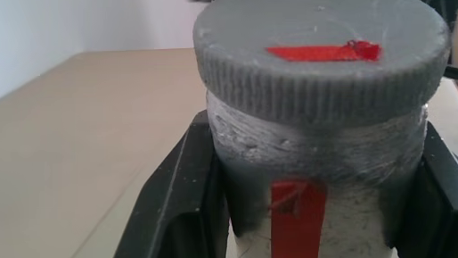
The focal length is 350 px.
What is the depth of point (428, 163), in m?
0.068
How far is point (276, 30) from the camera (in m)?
0.063
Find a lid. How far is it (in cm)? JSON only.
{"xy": [323, 60], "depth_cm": 5.5}
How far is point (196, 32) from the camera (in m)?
0.063
